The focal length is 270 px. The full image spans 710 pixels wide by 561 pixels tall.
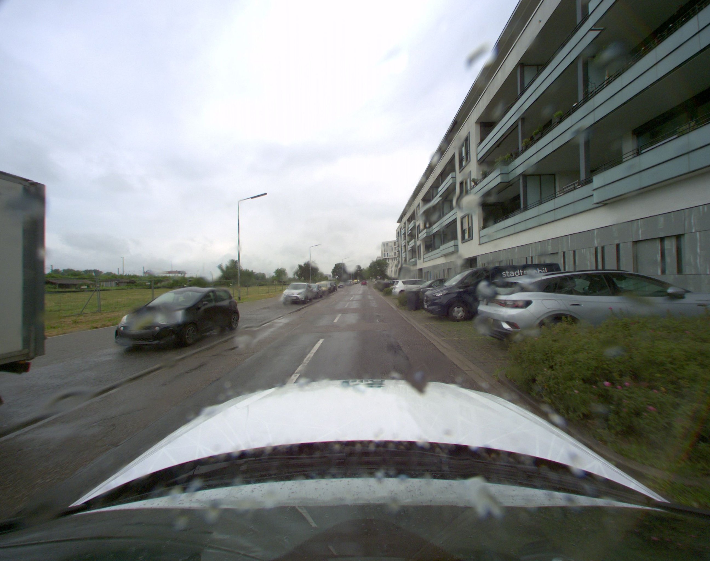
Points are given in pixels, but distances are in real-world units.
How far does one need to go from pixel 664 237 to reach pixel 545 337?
9.63 m

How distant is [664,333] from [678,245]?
8642mm

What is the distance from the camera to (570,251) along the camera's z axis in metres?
12.8

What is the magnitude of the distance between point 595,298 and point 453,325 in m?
4.50

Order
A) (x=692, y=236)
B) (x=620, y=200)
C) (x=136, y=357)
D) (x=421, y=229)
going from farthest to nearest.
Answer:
(x=421, y=229) > (x=620, y=200) > (x=692, y=236) > (x=136, y=357)

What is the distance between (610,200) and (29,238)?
15814 millimetres

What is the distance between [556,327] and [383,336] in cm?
429

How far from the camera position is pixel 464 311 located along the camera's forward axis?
961cm

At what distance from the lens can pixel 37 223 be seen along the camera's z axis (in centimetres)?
338

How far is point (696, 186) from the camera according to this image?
7856 millimetres

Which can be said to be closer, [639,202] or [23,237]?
[23,237]

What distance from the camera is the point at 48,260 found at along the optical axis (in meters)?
3.47

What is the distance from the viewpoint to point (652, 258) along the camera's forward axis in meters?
9.27

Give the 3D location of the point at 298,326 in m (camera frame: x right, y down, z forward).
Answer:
(-2.38, 1.79, 10.25)

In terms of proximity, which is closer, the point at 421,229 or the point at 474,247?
the point at 474,247

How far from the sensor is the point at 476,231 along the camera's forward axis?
2323cm

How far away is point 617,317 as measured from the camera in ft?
13.1

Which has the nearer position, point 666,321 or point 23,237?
point 23,237

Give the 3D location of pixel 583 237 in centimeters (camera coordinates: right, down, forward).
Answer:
(1005, -186, 1197)

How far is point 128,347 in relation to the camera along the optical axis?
261 inches

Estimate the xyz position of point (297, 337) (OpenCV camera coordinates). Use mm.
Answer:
(-1829, 1692, 7753)

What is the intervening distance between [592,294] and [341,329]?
6263 millimetres

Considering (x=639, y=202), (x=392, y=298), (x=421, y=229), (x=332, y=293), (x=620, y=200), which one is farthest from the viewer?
(x=421, y=229)
